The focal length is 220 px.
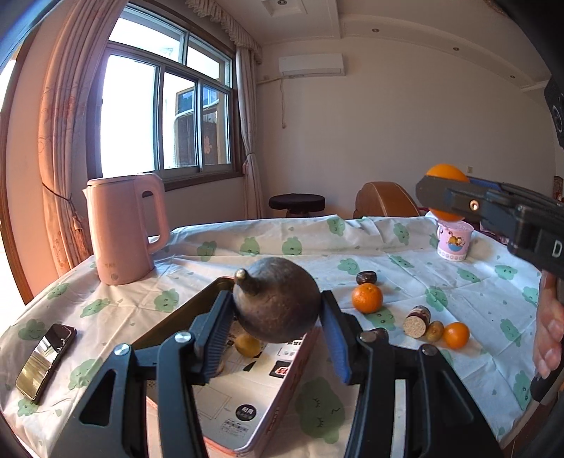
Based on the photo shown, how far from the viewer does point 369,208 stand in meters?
1.619

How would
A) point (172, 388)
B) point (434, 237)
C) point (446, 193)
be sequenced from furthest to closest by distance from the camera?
point (434, 237)
point (446, 193)
point (172, 388)

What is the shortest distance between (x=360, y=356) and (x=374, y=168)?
262.0 centimetres

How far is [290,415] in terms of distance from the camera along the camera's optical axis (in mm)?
144

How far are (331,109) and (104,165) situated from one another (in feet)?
7.769

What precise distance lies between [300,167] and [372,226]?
7.162ft

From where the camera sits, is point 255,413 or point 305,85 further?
point 305,85

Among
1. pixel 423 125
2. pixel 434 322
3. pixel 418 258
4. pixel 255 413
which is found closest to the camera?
pixel 255 413

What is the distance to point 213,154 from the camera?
6.672 feet

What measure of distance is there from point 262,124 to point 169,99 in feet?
4.547

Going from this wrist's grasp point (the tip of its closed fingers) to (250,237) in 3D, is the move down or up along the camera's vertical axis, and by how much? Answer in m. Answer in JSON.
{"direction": "up", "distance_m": 0.042}

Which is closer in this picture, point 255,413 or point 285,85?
point 255,413

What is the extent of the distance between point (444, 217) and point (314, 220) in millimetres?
424

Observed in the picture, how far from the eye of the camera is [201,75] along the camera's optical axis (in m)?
1.471

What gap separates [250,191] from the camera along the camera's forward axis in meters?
2.413

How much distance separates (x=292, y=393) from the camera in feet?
0.528

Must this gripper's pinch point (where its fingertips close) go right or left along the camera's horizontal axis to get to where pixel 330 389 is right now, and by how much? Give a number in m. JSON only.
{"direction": "right", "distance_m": 0.052}

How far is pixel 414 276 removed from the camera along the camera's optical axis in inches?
13.66

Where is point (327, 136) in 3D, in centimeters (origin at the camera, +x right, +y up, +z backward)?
(60.7, 124.0, -229.2)

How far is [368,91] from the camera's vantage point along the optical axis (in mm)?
1939

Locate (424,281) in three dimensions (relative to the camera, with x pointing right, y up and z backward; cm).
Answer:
(27.1, -7.4, -32.1)

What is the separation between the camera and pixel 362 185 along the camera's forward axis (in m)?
2.367

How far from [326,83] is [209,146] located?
5.281 feet

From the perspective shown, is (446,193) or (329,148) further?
(329,148)

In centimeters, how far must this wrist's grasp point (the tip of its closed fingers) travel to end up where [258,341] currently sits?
11.4

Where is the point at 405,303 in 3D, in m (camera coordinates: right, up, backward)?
(0.200, -0.096, -0.282)

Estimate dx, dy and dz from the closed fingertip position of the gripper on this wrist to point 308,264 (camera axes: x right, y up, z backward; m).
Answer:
(0.066, -0.011, -0.298)
